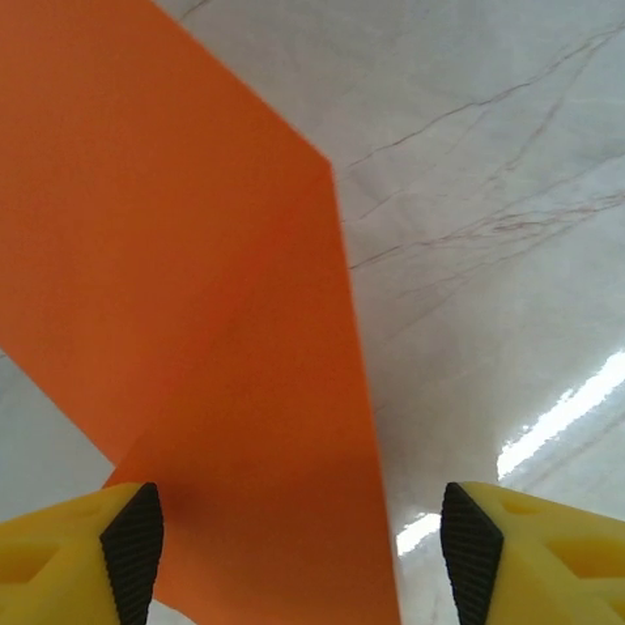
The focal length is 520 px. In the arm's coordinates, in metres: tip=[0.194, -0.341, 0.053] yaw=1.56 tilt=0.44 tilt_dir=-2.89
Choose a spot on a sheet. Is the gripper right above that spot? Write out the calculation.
Sheet: at (213, 328)
Going straight down, the gripper lands at: (315, 455)
Offset right in the image ≈ -0.025 m
Offset up in the image ≈ 0.031 m
Image right, in the arm's axes = (cos(yaw), sin(yaw)) = (cos(1.56), sin(1.56)) = (0.011, 1.000)
Image up, in the arm's axes = (-sin(yaw), cos(yaw)) = (-1.000, 0.011)
Move = offset right × image right + offset up × image up = -0.025 × (0.011, 1.000) + 0.031 × (-1.000, 0.011) = (-0.031, -0.025) m
Goal = tip + move = (0.194, -0.341) + (-0.031, -0.025) = (0.163, -0.366) m
Distance to move = √((-0.031)² + (-0.025)²) = 0.040 m
Lined up (within 0.02 m)? 0.040 ≥ 0.02, so no
